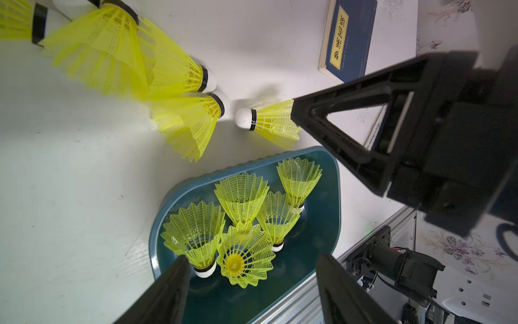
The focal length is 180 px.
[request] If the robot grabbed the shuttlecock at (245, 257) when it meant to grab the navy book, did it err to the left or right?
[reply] left
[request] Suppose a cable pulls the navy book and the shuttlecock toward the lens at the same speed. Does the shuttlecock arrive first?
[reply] yes
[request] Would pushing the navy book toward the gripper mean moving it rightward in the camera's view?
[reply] no
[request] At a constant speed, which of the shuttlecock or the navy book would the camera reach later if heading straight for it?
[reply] the navy book
